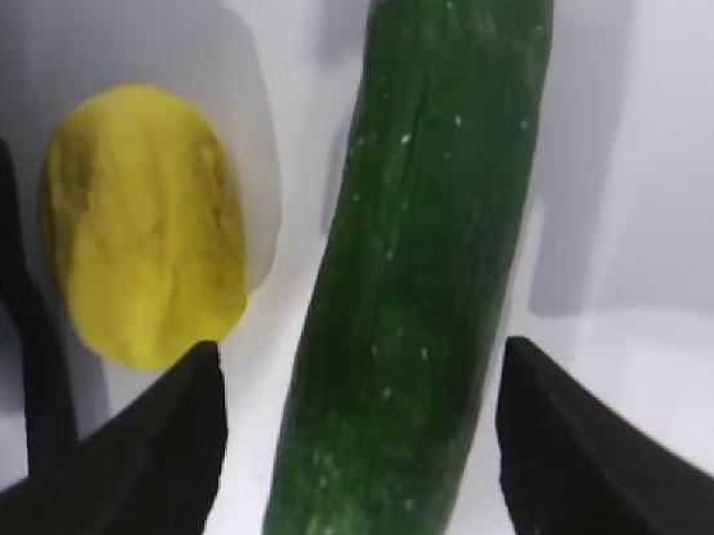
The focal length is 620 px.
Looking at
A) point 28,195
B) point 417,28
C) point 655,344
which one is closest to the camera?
point 417,28

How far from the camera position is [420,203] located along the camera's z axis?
0.110 meters

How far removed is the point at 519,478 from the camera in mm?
109

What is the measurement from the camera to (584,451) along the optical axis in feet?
0.266

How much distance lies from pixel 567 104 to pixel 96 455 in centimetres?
12.5

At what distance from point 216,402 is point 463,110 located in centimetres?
6.8

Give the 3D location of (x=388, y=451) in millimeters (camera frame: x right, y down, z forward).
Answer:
(6, 32, 112)

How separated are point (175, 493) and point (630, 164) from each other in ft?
0.390

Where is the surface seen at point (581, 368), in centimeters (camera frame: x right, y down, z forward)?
(5.5, 2.5, 15.5)

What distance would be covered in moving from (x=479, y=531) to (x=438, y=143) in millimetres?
114

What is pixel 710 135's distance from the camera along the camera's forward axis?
13.9 centimetres

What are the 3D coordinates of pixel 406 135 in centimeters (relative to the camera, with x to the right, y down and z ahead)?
(0.9, -2.3, 11.0)

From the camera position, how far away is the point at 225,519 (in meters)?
0.206

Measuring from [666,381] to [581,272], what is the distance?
0.031m

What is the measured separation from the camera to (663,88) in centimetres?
14.2

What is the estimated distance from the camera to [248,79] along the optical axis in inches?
7.49

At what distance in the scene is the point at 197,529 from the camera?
10.6 cm

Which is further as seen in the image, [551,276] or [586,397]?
[551,276]

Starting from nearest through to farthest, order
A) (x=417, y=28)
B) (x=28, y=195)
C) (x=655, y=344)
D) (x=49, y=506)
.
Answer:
(x=49, y=506) < (x=417, y=28) < (x=655, y=344) < (x=28, y=195)

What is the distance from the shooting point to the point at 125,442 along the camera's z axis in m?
0.086

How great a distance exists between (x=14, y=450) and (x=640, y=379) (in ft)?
0.717

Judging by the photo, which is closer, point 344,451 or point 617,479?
point 617,479
